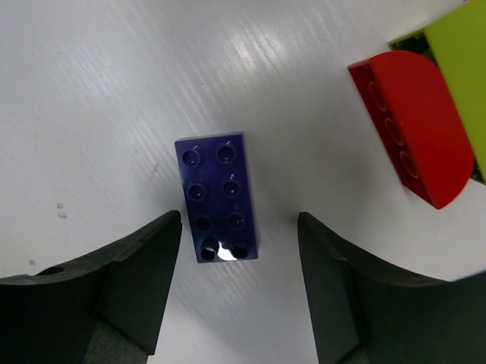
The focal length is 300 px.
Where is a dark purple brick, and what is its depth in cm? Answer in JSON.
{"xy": [219, 197], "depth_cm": 14.1}
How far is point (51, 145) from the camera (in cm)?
14.8
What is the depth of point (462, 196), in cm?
14.2
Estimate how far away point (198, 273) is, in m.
0.16
